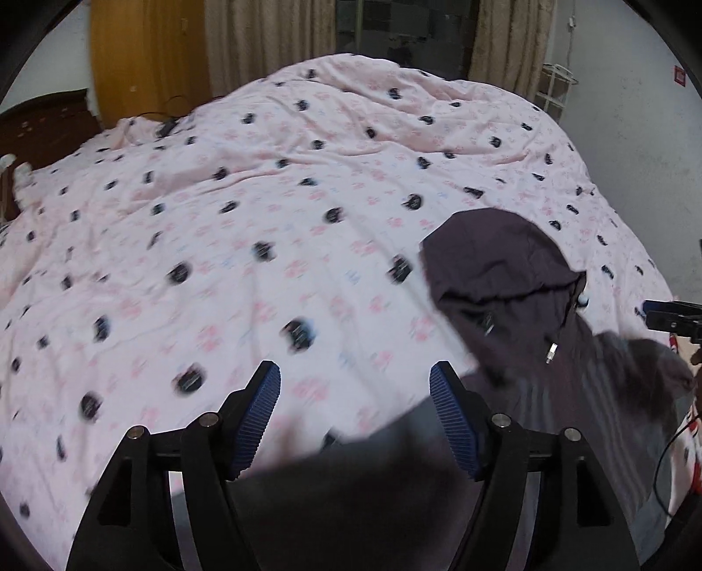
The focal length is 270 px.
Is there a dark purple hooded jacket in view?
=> yes
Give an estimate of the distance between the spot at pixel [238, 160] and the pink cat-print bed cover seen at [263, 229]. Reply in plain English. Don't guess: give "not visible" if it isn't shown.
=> It comes to 0.234 meters.
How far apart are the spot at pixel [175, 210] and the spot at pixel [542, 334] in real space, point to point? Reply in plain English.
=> 0.571 meters or so.
